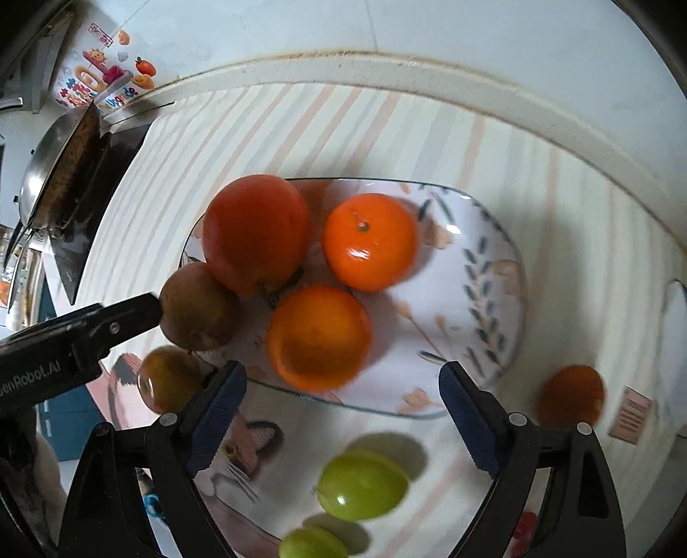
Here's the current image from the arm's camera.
<question>Which is the far one, the spot at pixel (380, 87) or the spot at pixel (178, 155)? Format: JSON</question>
<answer>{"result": "spot at pixel (178, 155)"}</answer>
<question>The spot at pixel (178, 155) to the spot at pixel (458, 380), how far (centimetres)? A rough figure will do. Format: JSON</question>
<answer>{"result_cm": 41}</answer>
<question>depth of the spot at pixel (366, 453)
(Unit: centimetres) A rough figure will do. Format: JSON</question>
<answer>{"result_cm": 15}</answer>
